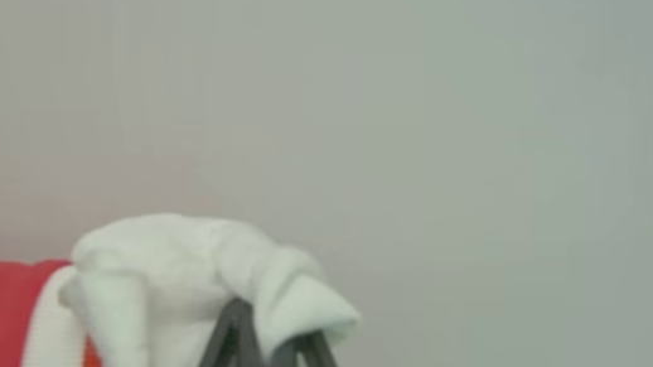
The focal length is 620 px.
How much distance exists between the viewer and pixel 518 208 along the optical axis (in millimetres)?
265

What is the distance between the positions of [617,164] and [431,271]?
0.083 m

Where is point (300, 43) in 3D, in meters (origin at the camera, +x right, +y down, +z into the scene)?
(-0.011, -0.054, 0.252)

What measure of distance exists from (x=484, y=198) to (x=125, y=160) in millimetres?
154

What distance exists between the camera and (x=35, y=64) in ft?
0.847

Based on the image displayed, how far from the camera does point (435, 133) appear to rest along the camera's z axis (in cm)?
25.9

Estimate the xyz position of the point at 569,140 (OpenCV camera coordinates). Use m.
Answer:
(0.094, -0.016, 0.257)

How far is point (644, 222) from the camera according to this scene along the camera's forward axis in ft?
0.866

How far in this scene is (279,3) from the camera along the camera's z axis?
24.8 centimetres

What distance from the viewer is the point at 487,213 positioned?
0.873ft

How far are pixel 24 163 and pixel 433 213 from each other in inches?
7.17

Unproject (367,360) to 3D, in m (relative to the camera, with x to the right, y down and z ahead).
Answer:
(0.019, 0.083, 0.286)

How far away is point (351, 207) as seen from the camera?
0.268 metres

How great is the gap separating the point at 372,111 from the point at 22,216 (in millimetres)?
166

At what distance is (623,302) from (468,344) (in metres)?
0.067

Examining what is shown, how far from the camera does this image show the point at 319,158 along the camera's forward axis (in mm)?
263

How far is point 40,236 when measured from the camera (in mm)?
275

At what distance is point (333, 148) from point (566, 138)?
91mm
